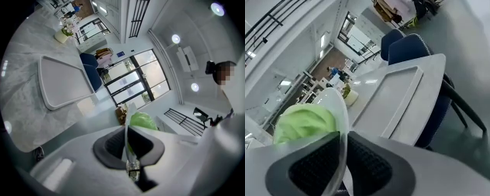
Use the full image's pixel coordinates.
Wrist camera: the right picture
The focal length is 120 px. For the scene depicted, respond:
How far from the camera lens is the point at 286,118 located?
106 millimetres

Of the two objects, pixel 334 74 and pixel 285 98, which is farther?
pixel 334 74

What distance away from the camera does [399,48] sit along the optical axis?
720mm

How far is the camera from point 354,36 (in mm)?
5077

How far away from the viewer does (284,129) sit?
104 mm

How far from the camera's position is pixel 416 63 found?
0.576 metres

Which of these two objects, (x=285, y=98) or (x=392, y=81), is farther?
(x=285, y=98)

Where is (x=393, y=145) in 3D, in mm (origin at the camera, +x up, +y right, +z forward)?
(-35, 20, 88)

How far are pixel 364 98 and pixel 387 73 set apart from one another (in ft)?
0.795

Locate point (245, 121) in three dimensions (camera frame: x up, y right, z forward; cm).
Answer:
(-79.6, -314.0, 214.3)

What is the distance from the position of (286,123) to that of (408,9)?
394.5 cm

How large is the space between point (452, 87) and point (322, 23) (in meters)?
4.750

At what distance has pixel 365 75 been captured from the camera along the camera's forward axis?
1.185 meters

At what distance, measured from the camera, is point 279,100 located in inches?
98.87

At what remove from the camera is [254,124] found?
7.509 feet

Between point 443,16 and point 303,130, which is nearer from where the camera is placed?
point 303,130

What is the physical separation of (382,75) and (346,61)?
5.358 meters
